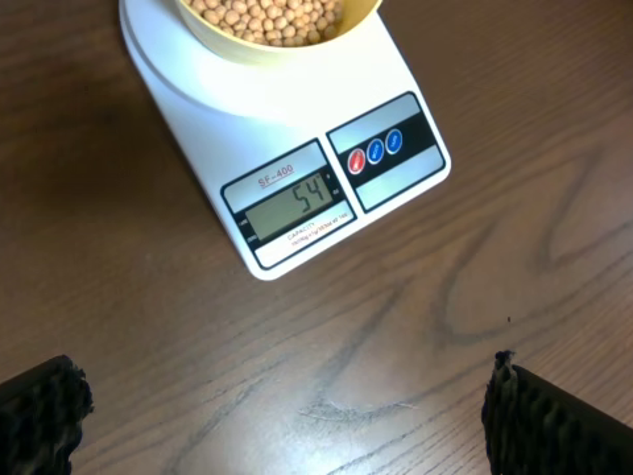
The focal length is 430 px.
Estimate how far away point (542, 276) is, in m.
0.30
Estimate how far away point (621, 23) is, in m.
0.34
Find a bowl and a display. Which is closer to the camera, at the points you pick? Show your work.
Bowl: at (238, 50), depth ≈ 19.8 cm
Display: at (305, 197), depth ≈ 25.5 cm
Depths: 19.8 < 25.5
Closer: bowl
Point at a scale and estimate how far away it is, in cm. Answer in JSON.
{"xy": [307, 136], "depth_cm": 25.5}
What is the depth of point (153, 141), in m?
0.26
